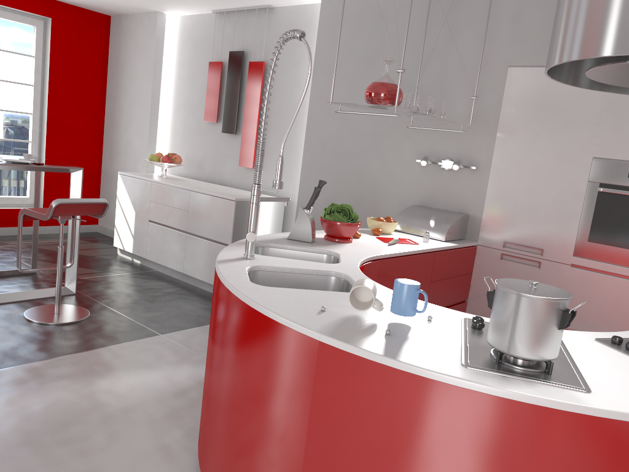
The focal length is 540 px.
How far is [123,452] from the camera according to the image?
2314 mm

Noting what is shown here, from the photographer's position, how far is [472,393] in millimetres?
1269

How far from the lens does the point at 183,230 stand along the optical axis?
4984 mm

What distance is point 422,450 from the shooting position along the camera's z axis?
4.36 feet

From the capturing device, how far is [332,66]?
4387 millimetres

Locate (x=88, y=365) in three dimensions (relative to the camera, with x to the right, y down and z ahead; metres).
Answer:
(-1.28, 0.74, 3.09)

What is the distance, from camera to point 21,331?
11.3 ft

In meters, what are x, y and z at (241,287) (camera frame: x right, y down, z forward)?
(-0.25, 0.17, 1.82)

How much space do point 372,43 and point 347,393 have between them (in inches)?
131

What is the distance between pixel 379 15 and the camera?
4.08 meters

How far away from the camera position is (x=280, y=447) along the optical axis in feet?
5.19

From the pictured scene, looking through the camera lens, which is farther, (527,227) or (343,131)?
(343,131)

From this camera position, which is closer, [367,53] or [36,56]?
[367,53]

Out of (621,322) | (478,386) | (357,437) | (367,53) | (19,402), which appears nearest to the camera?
(478,386)

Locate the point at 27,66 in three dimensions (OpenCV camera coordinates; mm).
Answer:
(-3147, -1861, 5969)

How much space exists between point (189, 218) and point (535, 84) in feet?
9.91

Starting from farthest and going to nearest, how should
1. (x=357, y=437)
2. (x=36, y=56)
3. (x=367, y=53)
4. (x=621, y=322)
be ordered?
(x=36, y=56) > (x=367, y=53) > (x=621, y=322) > (x=357, y=437)

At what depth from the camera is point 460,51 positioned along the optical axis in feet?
12.1

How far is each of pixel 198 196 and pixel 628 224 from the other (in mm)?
3293

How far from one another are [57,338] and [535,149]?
3219mm

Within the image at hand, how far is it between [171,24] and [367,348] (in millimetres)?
5627

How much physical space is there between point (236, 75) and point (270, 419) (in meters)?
4.32

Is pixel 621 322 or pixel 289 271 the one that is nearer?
pixel 289 271
